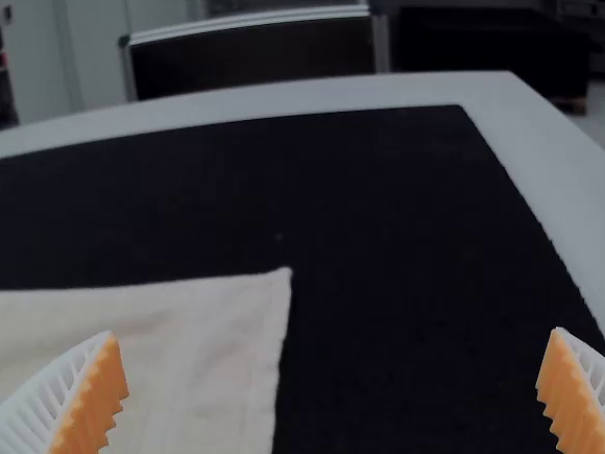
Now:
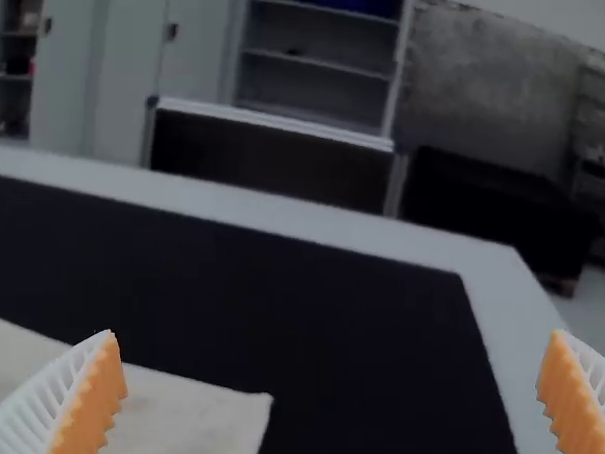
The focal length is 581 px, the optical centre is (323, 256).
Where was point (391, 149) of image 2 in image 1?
[367, 13]
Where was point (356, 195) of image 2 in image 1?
[345, 64]
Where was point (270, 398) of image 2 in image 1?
[289, 271]
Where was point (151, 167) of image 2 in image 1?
[137, 99]
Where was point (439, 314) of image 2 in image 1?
[448, 147]
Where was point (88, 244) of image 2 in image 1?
[84, 186]
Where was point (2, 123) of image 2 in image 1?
out of view
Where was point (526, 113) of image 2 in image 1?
out of view
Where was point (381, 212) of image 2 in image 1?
[373, 70]
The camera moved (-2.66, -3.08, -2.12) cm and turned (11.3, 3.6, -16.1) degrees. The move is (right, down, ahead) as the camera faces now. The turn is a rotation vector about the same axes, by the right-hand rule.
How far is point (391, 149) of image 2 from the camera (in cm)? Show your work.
Same point in image 1: (367, 13)
Lens distortion: too large to triangulate
Estimated depth ≈ 161.7 cm
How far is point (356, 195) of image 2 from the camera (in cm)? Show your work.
Same point in image 1: (345, 64)
Lens distortion: too large to triangulate
Estimated depth ≈ 167.1 cm
